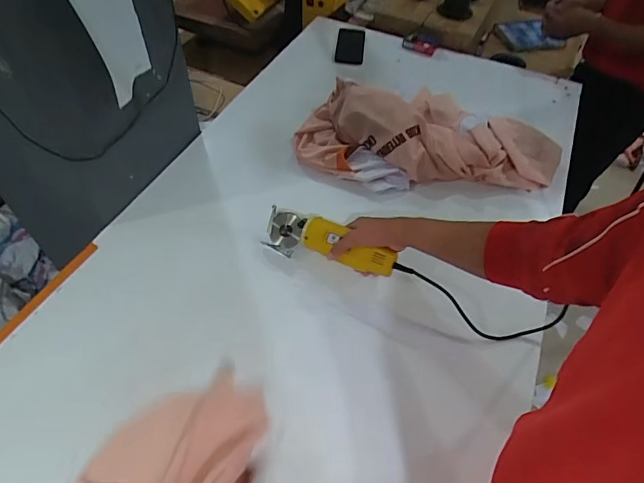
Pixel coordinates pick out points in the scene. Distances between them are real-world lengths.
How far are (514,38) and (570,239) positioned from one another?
113.5 centimetres

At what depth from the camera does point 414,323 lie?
719mm

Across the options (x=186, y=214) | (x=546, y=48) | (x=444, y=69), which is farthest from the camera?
(x=546, y=48)

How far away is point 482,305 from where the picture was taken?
81.8 centimetres

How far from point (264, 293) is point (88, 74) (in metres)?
0.441

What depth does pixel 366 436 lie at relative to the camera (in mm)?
621

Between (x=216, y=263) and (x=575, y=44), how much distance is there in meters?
1.270

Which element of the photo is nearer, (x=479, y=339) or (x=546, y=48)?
(x=479, y=339)

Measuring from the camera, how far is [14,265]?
4.777 feet

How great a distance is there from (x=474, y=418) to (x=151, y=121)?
78.3cm

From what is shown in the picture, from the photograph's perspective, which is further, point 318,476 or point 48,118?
point 48,118

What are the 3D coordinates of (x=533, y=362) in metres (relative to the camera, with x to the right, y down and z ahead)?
(0.327, 0.187, 0.675)

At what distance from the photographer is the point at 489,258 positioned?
0.584 m

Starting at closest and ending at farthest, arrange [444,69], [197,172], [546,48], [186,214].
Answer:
1. [186,214]
2. [197,172]
3. [444,69]
4. [546,48]

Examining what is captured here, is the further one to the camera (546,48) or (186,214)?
(546,48)

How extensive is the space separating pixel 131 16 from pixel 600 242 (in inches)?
30.24

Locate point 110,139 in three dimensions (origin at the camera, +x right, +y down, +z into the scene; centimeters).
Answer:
(-36.5, -17.5, 76.6)

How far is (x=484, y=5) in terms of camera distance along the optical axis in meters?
1.242

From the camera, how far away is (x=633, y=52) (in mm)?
1234

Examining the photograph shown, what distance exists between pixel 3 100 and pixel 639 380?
0.805 meters

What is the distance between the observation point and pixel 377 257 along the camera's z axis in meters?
0.740

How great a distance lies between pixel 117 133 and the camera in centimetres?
77.1

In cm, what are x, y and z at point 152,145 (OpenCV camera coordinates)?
(-35.0, -19.8, 91.6)
